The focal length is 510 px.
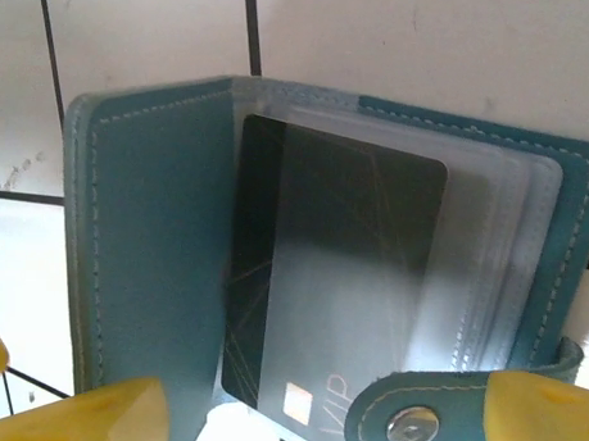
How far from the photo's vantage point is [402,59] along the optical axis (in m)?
0.117

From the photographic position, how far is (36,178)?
0.223m

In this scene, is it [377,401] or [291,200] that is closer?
[377,401]

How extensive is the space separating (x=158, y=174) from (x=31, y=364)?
216mm

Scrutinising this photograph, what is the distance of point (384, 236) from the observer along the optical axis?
0.118 meters

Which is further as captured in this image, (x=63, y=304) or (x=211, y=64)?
(x=63, y=304)

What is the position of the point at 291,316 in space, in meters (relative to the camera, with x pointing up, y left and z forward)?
(-0.026, 0.001, 0.138)

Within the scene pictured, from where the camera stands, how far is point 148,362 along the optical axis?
0.112m

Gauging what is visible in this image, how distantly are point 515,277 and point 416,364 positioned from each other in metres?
0.032

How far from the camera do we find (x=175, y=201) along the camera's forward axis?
112mm

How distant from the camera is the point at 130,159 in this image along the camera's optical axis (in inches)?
3.72

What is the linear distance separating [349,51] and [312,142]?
0.081 feet

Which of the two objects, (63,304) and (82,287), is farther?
(63,304)

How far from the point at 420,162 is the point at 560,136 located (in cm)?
2.8

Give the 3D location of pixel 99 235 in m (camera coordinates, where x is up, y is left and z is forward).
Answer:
(-0.003, 0.034, 0.090)

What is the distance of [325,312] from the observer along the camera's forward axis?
13.2 centimetres

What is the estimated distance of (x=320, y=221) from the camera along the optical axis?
0.127 meters

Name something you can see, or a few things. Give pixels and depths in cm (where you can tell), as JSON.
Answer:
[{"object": "silver snap", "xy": [415, 424]}, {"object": "small teal strap", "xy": [456, 408], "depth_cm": 9.7}, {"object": "dark grey credit card", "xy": [325, 273], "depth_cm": 12.9}]
